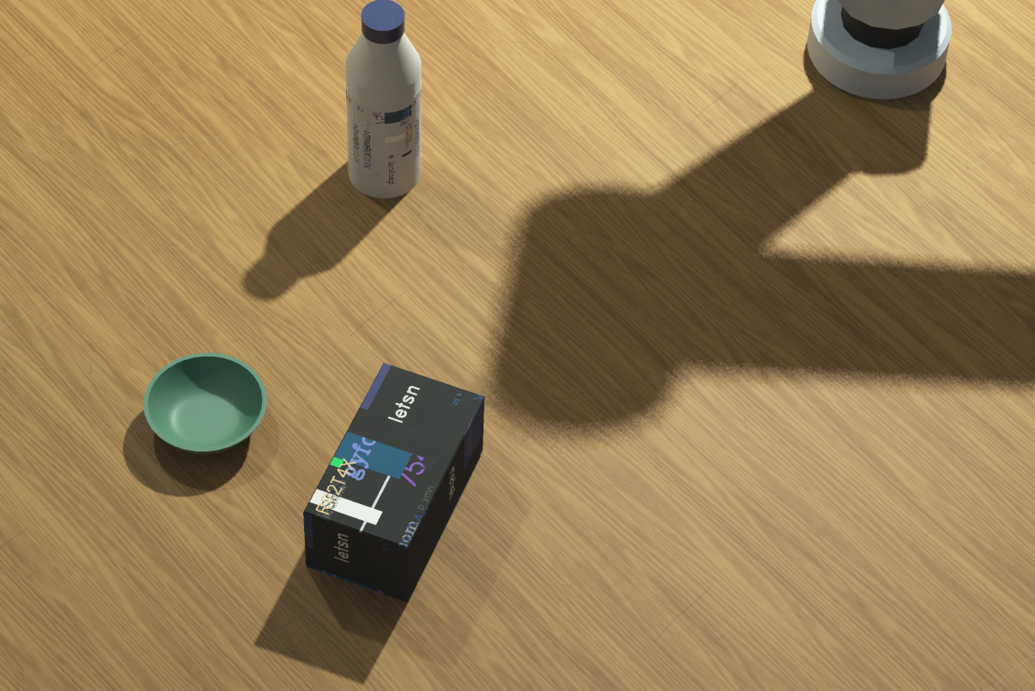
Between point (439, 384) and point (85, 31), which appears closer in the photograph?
point (439, 384)

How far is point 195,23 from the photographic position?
7.206 feet

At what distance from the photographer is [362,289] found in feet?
6.701

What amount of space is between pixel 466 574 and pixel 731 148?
1.389ft

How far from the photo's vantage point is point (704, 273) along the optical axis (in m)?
2.061

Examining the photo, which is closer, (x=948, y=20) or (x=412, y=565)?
(x=412, y=565)

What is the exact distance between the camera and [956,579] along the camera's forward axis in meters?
1.907

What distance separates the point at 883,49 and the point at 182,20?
20.85 inches

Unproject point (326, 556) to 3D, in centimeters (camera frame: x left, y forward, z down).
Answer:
(12.4, 187.7, 13.7)

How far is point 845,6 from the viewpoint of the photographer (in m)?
2.107

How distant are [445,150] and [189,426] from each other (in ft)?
1.009

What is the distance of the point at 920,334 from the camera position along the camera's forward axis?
80.01 inches

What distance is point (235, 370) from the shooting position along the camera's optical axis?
6.469 feet

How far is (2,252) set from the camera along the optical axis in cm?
205.4

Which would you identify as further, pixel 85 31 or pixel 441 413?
pixel 85 31

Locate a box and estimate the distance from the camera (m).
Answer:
[394, 482], 1.863 m

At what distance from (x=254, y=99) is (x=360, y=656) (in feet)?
1.609

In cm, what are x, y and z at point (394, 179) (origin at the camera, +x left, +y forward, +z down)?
(8.8, 208.0, -11.9)
